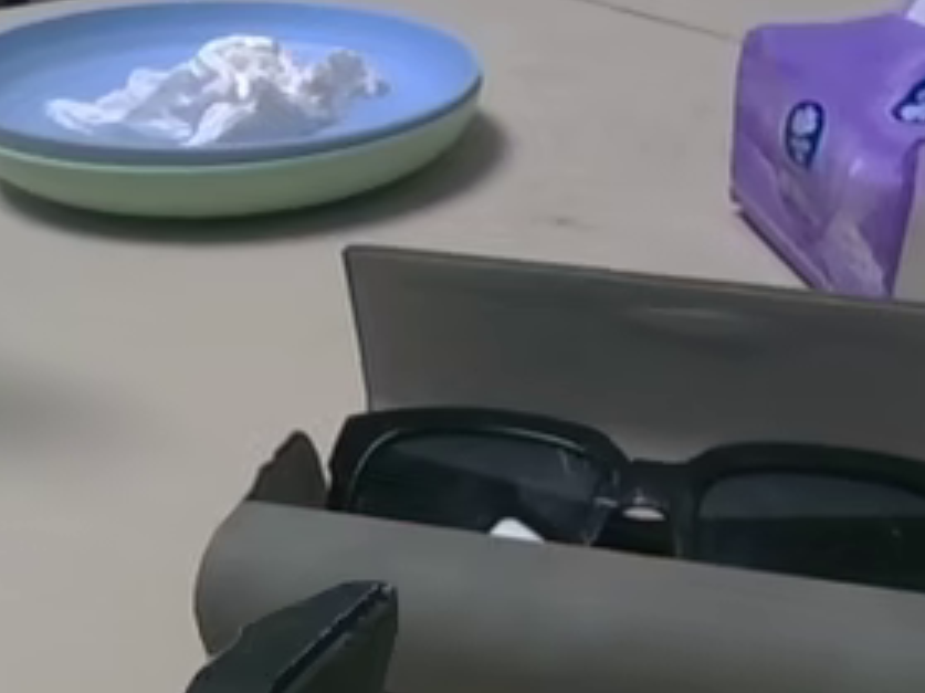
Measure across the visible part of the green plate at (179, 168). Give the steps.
Physical span ≈ 14.8 cm
Edges: (1, 180), (444, 151)
Apparent span = sqrt((444 - 1)^2 + (180 - 151)^2) = 444 px
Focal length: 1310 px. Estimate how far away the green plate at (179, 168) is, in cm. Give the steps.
Depth = focal length * physical span / apparent span = 1310 * 14.8 / 444 = 43.7 cm
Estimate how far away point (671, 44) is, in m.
0.642
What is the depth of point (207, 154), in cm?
40.8
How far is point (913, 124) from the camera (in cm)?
34.6
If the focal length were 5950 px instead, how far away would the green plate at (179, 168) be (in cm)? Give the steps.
Depth = focal length * physical span / apparent span = 5950 * 14.8 / 444 = 198.3 cm
